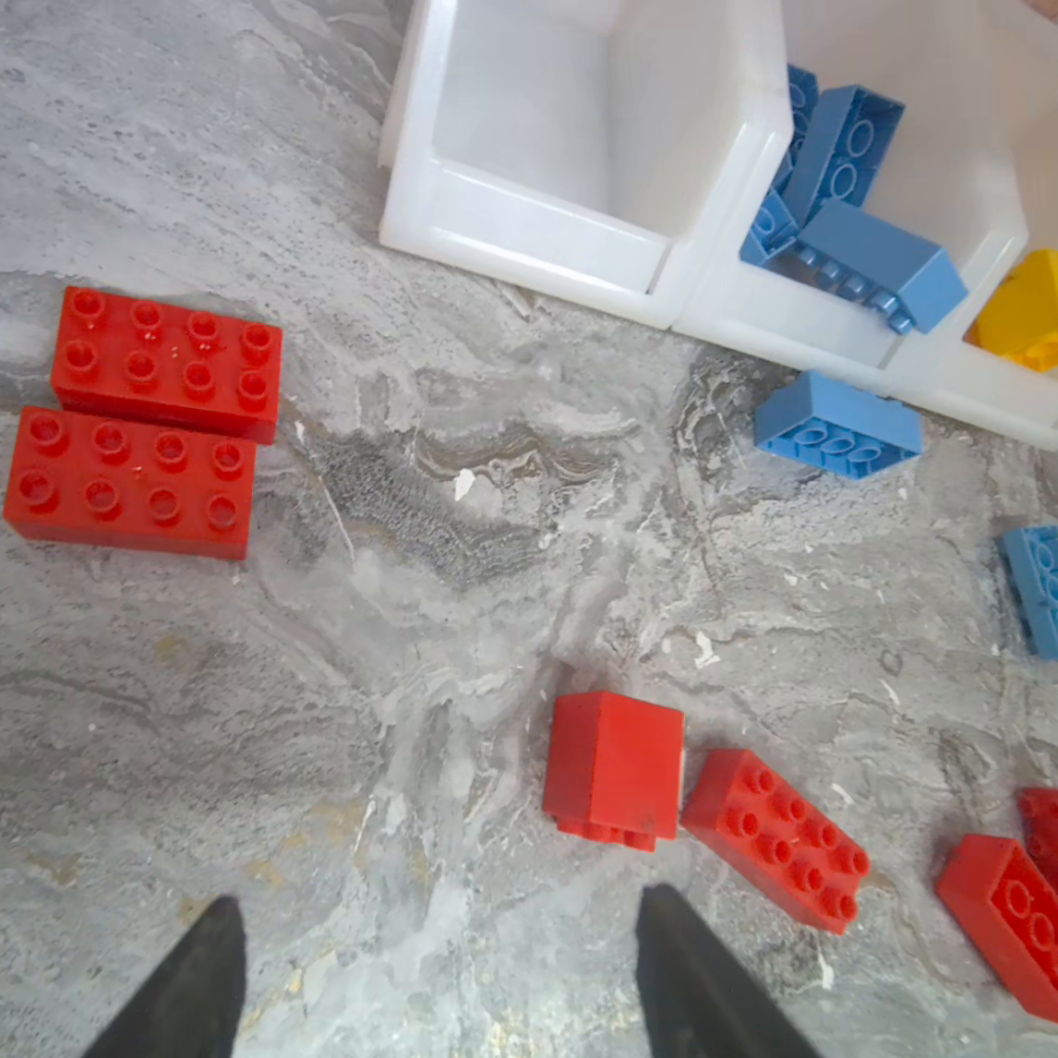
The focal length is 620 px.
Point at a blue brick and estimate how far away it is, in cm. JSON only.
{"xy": [881, 267], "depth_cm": 25.2}
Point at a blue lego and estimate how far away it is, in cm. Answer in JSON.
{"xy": [825, 425], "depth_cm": 27.0}
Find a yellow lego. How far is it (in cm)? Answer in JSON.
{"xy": [1041, 325], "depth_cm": 28.3}
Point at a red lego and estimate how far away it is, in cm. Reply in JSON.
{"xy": [155, 363], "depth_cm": 18.5}
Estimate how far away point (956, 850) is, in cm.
26.8
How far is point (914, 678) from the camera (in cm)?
29.1
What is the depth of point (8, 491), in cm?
17.0
